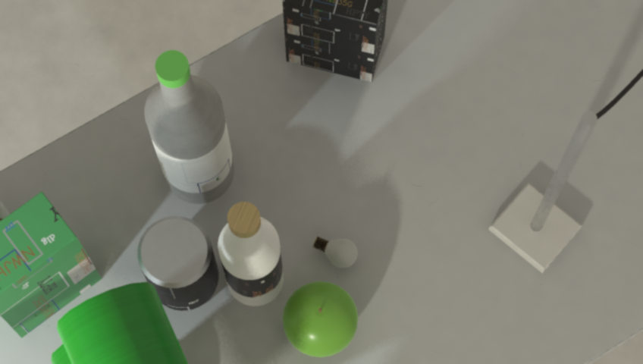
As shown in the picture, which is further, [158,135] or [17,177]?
[17,177]

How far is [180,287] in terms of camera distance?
57.42 inches

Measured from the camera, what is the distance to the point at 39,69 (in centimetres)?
239.1

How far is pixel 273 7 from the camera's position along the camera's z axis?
2.424m

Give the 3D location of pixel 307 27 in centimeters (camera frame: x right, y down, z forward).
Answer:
(-1.5, -16.0, 153.9)

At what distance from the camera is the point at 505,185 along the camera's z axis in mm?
1601

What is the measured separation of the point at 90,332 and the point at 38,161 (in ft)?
1.364

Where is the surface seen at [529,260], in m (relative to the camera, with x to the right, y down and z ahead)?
(0.220, 0.083, 1.566)

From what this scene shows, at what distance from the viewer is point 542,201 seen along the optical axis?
1.483 meters

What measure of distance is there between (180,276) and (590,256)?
17.40 inches

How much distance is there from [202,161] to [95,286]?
8.11 inches

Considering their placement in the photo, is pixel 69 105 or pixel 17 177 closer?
pixel 17 177

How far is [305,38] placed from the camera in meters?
1.568

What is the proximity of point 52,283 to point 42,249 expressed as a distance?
0.247ft

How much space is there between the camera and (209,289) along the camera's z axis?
153.0cm

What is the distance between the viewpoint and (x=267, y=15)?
95.24 inches

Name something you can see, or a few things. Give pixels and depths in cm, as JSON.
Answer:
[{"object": "bottle", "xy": [251, 255], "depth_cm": 140.6}, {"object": "can", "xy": [179, 262], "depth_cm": 146.2}]

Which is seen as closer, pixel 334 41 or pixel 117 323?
pixel 117 323
